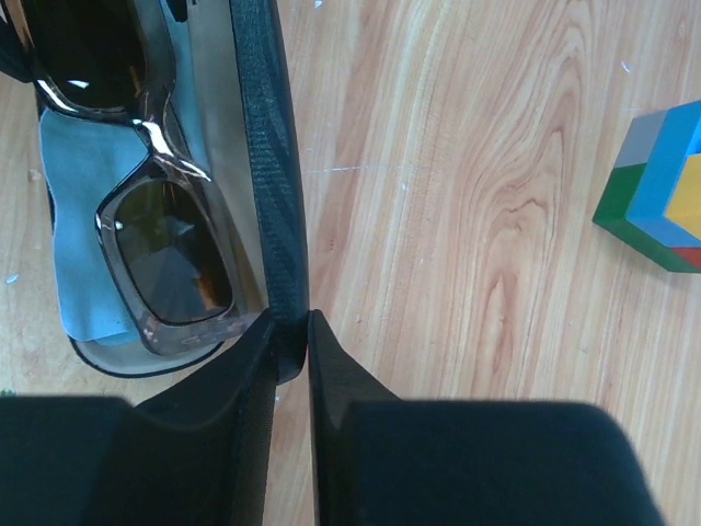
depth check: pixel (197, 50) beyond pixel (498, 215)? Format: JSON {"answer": false}
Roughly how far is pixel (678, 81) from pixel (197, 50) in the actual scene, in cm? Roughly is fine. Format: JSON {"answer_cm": 27}
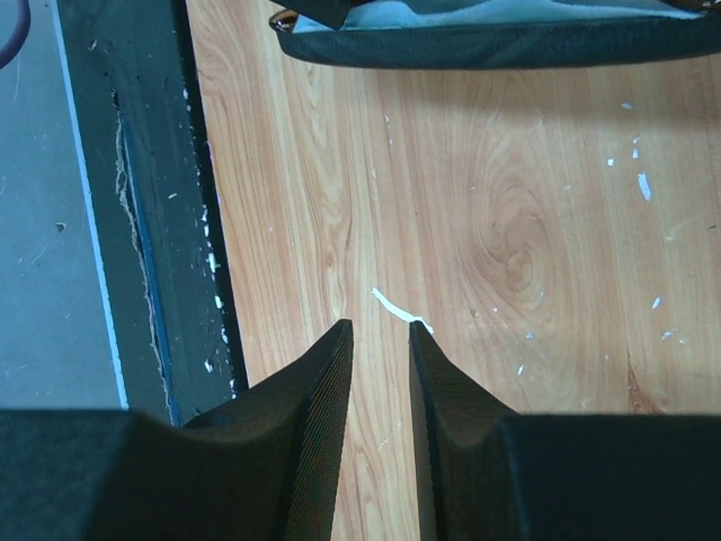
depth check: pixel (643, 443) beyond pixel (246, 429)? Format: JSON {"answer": false}
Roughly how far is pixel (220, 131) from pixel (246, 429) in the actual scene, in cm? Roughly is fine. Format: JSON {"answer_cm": 23}
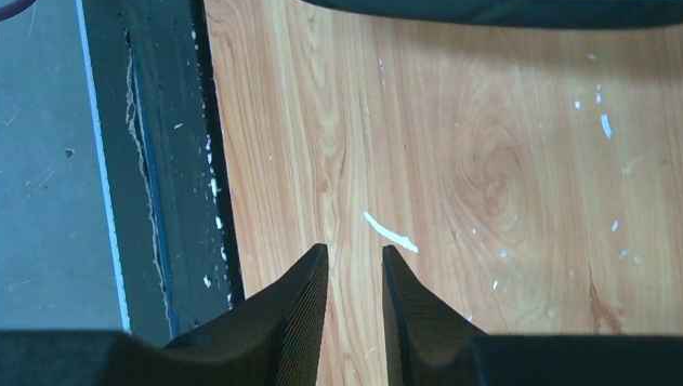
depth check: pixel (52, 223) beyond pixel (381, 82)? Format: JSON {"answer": true}
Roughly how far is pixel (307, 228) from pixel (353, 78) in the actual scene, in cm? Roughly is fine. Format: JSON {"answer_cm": 8}
